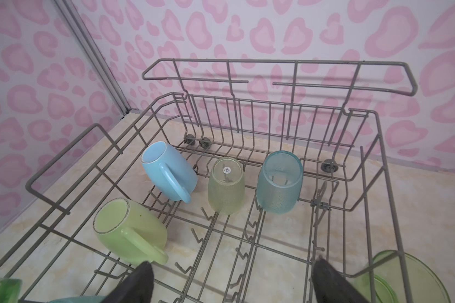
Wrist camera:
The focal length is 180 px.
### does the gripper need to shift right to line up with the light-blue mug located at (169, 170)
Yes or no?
no

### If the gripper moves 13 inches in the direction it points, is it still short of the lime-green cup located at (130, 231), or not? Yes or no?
no

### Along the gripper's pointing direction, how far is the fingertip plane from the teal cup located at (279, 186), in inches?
Roughly 6.5 inches ahead of the tips.

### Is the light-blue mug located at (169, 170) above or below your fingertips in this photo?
In the photo, the light-blue mug located at (169, 170) is above the fingertips.

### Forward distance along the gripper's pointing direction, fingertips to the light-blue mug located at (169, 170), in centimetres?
That'd be 24.1 centimetres.

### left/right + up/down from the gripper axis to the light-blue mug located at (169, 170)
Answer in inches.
It's 4.4 inches left and 2.8 inches down.

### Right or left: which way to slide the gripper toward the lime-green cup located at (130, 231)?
Left!

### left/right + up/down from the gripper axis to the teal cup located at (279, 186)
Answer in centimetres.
The in-plane displacement from the gripper axis to the teal cup located at (279, 186) amounts to 7.3 centimetres right and 5.7 centimetres down.

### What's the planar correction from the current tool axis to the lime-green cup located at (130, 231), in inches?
The gripper should go 5.7 inches left and 4.5 inches down.

